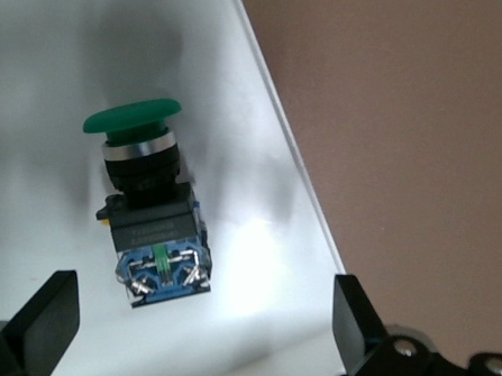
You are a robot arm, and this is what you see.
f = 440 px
wrist view, how much up or down to line the jaws with the green-capped button at 143,199 (cm)? Use a full sentence.
Answer: Looking through the wrist camera, the vertical separation between the gripper's forward line and the green-capped button at 143,199 is 2.0cm up.
Relative to the gripper, how far over to the left or right is the green-capped button at 143,199 (cm)? Use a full sentence.
Answer: Measured left/right from the fingertips, the green-capped button at 143,199 sits 3.4cm left.
Distance from the jaw tips to the green-capped button at 143,199 along the approach axis (cm)? Use a full sentence.
Answer: Ignoring sideways offset, the green-capped button at 143,199 is ahead of the fingertips along the gripper's pointing direction by 4.7cm.
